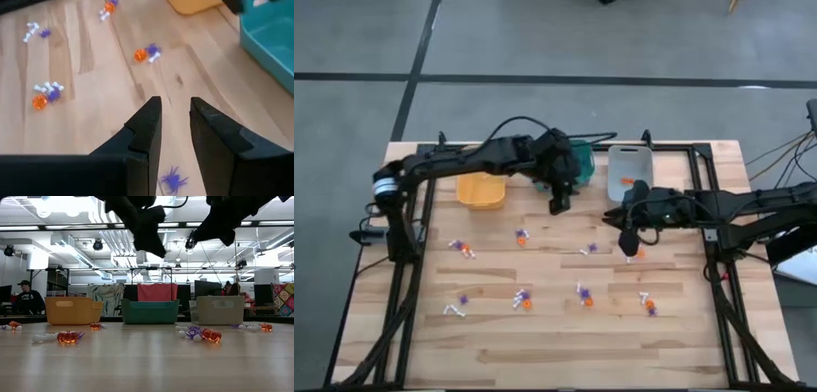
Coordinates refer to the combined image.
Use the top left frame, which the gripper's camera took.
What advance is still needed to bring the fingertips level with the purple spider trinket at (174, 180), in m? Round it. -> 0.12m.
